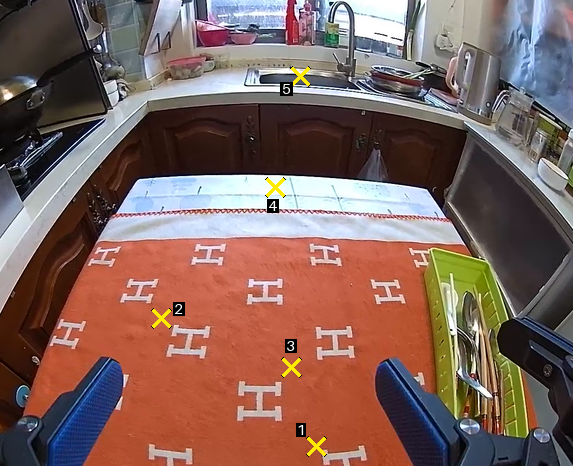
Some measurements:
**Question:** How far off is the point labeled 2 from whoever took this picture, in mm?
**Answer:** Approx. 342 millimetres.

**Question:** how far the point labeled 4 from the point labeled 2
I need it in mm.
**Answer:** Approx. 348 millimetres.

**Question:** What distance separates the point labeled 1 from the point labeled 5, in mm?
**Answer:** Approx. 1229 millimetres.

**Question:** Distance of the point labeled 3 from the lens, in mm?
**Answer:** Approx. 309 millimetres.

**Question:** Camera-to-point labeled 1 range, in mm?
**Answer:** Approx. 241 millimetres.

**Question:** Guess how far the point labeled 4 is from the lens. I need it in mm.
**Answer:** Approx. 597 millimetres.

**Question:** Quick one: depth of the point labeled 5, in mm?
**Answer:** Approx. 1128 millimetres.

